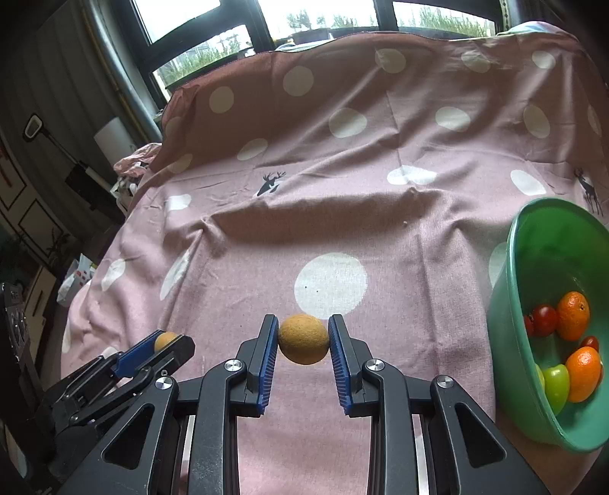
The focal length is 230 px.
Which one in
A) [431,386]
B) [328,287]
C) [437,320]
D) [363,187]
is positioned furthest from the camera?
[363,187]

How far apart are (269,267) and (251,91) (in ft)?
1.383

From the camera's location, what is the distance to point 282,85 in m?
0.390

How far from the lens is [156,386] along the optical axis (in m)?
0.061

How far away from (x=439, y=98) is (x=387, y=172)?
0.772 feet

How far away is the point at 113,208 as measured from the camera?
3.179ft

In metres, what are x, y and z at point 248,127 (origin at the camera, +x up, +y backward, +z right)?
(0.292, -0.444, -0.120)

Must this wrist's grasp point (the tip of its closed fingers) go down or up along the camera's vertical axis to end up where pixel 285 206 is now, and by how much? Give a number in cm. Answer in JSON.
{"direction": "up", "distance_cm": 9.7}

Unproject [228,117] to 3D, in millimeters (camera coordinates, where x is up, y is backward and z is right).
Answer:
(329, -444, -172)

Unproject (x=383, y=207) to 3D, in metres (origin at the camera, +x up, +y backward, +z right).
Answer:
(0.054, -0.223, 0.080)

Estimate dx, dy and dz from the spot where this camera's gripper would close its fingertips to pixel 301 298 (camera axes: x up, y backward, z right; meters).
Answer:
(0.002, -0.085, -0.003)

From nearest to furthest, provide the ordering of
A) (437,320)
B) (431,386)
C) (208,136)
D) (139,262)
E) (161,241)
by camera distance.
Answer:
(431,386), (437,320), (139,262), (161,241), (208,136)

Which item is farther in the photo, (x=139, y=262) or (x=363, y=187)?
(x=139, y=262)

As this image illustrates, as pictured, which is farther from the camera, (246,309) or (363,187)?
(363,187)

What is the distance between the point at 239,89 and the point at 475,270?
553 mm

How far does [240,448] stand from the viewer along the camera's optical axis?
138 millimetres

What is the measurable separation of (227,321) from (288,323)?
12.7cm

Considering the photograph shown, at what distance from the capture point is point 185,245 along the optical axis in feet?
0.869

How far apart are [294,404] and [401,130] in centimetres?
39.3

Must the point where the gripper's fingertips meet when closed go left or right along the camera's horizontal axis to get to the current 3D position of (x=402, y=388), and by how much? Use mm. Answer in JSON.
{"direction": "right", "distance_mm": 32}

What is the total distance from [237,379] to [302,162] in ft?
1.134

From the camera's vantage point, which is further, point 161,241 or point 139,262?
point 161,241

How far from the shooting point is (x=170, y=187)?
431mm

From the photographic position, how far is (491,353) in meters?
0.109

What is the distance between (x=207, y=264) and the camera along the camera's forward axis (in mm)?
256

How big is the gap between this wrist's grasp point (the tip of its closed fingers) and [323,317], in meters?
0.071

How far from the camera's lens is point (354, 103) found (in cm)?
35.0
